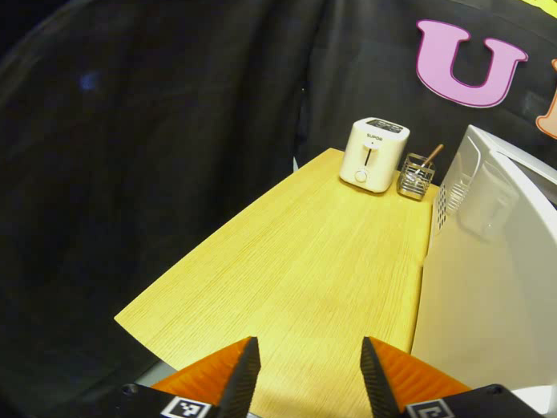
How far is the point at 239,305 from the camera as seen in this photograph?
1.002ft

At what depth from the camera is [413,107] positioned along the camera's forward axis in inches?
26.19

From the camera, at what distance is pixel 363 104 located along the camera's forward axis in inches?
29.15

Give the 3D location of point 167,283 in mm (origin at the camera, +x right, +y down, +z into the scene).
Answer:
(-158, 112, 319)

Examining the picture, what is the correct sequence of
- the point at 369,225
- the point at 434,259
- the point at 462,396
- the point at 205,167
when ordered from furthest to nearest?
the point at 205,167, the point at 369,225, the point at 434,259, the point at 462,396

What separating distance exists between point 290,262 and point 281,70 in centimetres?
62.4

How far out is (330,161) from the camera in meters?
0.751

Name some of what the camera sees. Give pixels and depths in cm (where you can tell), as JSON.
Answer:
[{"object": "white toaster", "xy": [373, 154], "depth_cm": 54.3}, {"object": "clear cup", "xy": [416, 176]}]

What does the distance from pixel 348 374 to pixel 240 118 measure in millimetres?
666

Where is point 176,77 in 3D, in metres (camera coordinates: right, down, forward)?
(-0.200, -0.285, 0.399)

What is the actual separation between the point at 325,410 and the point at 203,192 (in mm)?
551

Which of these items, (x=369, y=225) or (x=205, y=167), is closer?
(x=369, y=225)

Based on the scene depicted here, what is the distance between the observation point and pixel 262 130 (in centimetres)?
74.4

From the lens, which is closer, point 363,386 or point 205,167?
point 363,386

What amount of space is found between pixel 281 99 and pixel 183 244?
555mm

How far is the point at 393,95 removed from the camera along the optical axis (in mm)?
680

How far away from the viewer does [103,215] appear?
0.394 meters

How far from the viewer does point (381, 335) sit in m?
0.275
